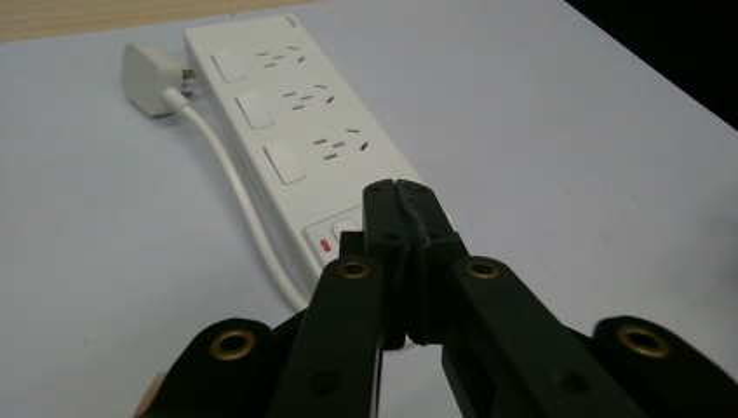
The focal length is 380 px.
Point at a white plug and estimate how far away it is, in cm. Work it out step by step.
Position in the image: (155, 74)
Opposite edges: (138, 107), (161, 52)
Apparent span = sqrt((161 - 138)**2 + (107 - 52)**2) = 60 px
Real span ~ 3.8 cm
Depth = focal length * real span / apparent span = 380 * 3.8 / 60 = 24.1 cm
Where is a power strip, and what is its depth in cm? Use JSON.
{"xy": [314, 148], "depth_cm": 22.3}
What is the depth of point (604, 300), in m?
0.236
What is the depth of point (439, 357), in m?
0.195
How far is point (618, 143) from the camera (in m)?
0.329
